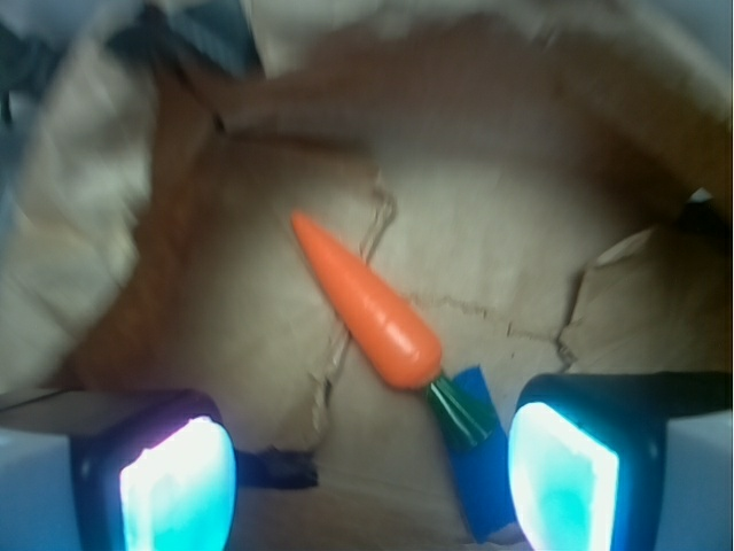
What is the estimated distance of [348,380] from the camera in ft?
0.594

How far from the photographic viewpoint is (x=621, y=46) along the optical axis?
11.1 cm

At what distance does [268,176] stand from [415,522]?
0.183 m

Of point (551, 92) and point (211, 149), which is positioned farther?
point (211, 149)

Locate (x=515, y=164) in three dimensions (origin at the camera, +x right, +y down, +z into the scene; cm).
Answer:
(8.1, -5.7, 18.2)

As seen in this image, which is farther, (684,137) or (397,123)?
(397,123)

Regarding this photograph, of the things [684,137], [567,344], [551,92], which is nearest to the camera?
[684,137]

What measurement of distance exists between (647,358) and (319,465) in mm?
164

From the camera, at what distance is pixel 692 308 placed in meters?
0.163

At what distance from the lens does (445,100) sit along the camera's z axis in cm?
16.7

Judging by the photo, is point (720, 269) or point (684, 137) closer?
point (684, 137)

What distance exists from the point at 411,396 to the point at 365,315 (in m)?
0.049

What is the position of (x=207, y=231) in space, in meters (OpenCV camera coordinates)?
(-0.073, -0.026, 0.194)

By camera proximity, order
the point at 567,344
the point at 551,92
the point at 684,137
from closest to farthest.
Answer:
the point at 684,137 < the point at 551,92 < the point at 567,344

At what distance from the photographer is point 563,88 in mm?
140

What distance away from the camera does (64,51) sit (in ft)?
0.675

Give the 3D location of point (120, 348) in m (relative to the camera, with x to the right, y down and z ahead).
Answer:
(-0.105, 0.031, 0.169)

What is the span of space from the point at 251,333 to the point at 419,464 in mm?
101

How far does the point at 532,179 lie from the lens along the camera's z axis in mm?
182

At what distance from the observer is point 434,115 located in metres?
0.176

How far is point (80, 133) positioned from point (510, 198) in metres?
0.174

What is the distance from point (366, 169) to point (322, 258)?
0.175 feet

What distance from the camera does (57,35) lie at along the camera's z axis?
201 millimetres
